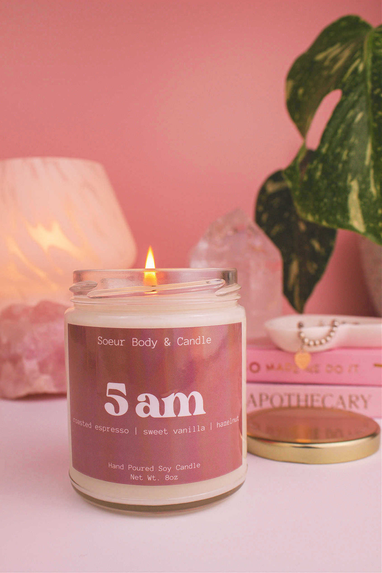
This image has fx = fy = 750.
(1) What's the overall length of the lit candle seen at <157, 387>? (Unit: cm) No need to be exact. Digits only.
Solution: 10
(2) Measure the width of the lit candle seen at <157, 387> from the image. (Unit: cm) No need to be exact. Digits only.
Solution: 7
(3) How long is it, the glass jar rim seen at <153, 282>? (Unit: cm) No need to be exact. Digits only.
Solution: 6
(4) What's farther from the viewpoint: the lit candle seen at <157, 387> or the variegated green leaf seen at <293, 238>?
Solution: variegated green leaf
